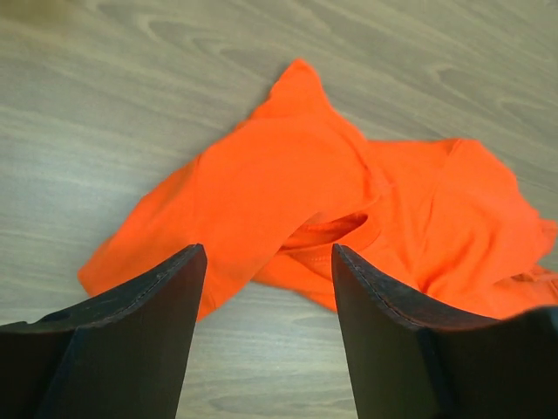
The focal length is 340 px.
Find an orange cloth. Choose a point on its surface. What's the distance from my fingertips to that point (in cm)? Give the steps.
Where the fingertips would meet: pixel (268, 251), depth ≈ 14.9 cm
Orange cloth: pixel (295, 183), depth ≈ 26.7 cm
Forward = object depth - fingertip depth = 26.7 - 14.9 = 11.8 cm
Right of the fingertips ≈ 1.7 cm
Down from the fingertips ≈ -4.0 cm
Total distance = sqrt(forward^2 + right^2 + down^2) = sqrt(11.8^2 + 1.7^2 + (-4.0)^2) = 12.6 cm
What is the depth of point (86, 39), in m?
0.243
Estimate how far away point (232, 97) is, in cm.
28.4
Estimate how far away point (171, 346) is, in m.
0.108
